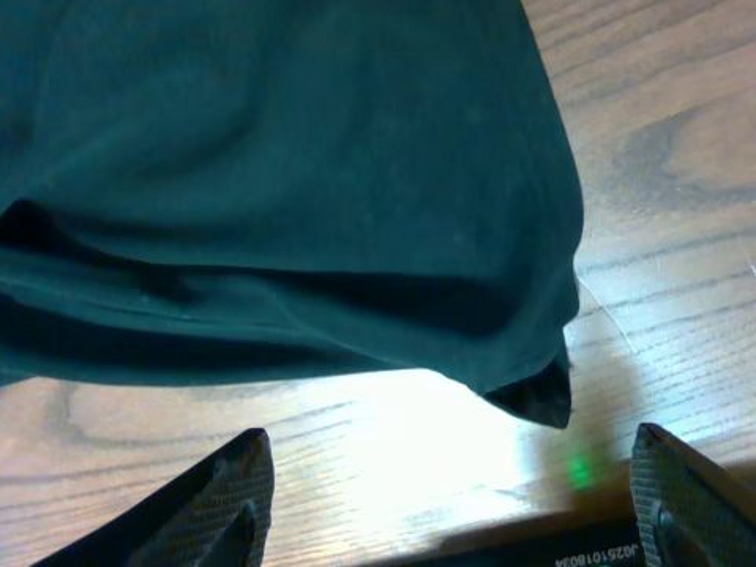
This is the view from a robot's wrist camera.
In the end effector frame, the vertical misalignment between the approach axis and the dark fabric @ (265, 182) is 22 millimetres up.
To bring the tool in line with the dark fabric, nudge it left.
Counting only the direction the gripper points, the dark fabric is ahead of the jaw tips by 129 millimetres.
